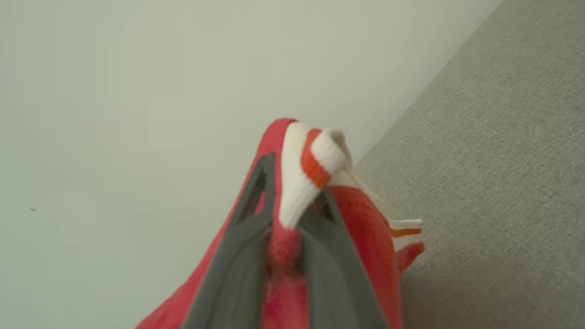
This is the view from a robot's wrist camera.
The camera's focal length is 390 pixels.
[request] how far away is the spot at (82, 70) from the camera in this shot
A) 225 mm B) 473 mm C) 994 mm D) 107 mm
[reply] B
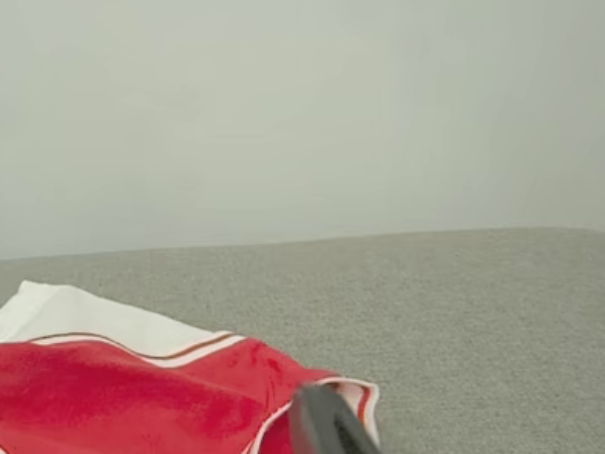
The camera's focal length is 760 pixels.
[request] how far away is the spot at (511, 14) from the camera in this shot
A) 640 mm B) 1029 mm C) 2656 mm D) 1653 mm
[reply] A
